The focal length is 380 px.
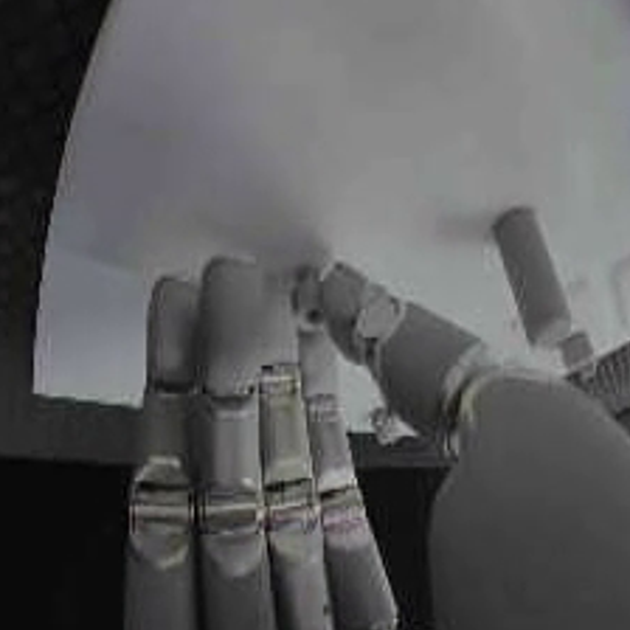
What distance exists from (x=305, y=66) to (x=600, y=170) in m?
0.11

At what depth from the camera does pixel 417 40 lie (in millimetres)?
77

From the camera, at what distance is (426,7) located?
72 mm

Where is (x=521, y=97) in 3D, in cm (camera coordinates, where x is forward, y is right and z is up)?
(9.0, 5.3, 5.1)

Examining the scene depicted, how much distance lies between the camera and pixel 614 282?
181mm

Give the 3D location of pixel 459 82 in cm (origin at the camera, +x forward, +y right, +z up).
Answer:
(8.5, 3.3, 4.8)

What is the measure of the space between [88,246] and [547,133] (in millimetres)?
136

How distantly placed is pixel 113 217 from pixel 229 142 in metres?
0.04

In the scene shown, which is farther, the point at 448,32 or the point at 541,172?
the point at 541,172

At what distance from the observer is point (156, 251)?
11.3 centimetres

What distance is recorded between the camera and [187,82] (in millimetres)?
76

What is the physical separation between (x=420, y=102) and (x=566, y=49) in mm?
42

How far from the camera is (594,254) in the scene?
6.17 inches

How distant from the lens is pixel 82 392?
18.4 cm

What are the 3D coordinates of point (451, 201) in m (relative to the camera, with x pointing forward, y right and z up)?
(0.114, 0.041, 0.030)

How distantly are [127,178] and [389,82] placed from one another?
6.4cm

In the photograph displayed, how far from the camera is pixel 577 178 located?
0.12 m

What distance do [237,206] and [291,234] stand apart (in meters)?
0.02

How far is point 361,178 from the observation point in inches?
4.11

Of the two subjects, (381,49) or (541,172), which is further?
(541,172)

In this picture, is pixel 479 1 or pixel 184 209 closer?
pixel 479 1
